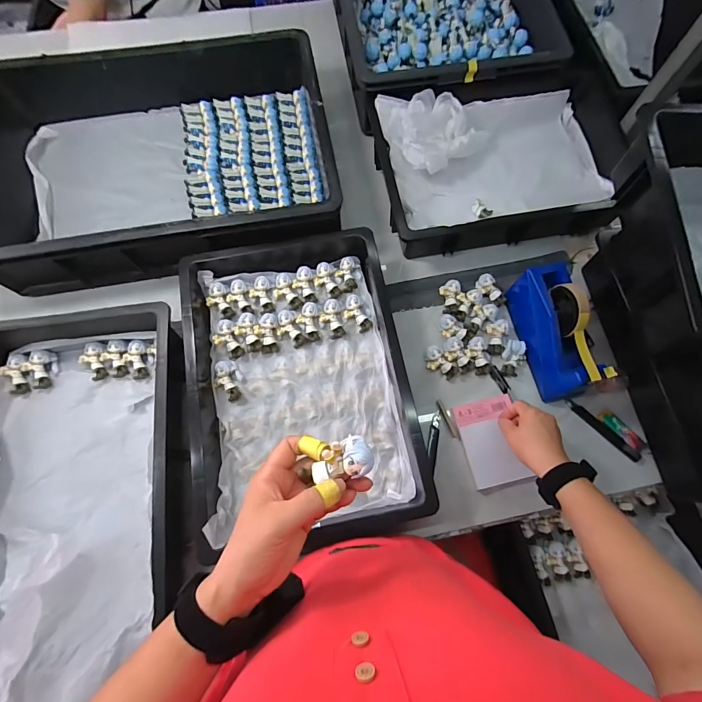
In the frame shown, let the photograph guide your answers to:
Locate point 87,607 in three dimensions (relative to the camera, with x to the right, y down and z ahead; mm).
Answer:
(-325, 318, 454)

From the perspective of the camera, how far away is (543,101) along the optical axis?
710 millimetres

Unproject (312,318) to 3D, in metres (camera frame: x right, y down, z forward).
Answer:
(-0.061, -0.052, 0.590)

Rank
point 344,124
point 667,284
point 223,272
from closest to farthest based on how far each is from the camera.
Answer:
point 667,284 → point 223,272 → point 344,124

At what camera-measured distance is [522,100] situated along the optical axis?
702mm

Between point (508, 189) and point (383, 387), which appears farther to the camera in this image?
point (508, 189)

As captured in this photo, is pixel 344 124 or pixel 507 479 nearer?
pixel 507 479

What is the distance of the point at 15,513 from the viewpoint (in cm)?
56.5

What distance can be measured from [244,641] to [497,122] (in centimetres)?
89.2

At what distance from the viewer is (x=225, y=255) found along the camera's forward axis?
23.33 inches

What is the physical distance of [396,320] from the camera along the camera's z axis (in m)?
0.647

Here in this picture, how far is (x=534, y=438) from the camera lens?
1.476 ft

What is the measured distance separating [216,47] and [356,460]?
774 mm

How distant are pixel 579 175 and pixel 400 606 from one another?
0.799m

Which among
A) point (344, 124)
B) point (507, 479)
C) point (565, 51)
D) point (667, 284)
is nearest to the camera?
point (667, 284)

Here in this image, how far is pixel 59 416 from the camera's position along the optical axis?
607mm

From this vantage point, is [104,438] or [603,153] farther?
[603,153]

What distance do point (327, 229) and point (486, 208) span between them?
11.82 inches

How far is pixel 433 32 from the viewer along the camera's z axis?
75.6cm

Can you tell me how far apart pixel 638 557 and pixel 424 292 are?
18.50 inches

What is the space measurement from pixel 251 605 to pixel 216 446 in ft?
0.983

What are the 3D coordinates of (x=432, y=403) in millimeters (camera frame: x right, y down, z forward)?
(136, 88, 592)

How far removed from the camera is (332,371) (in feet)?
1.905
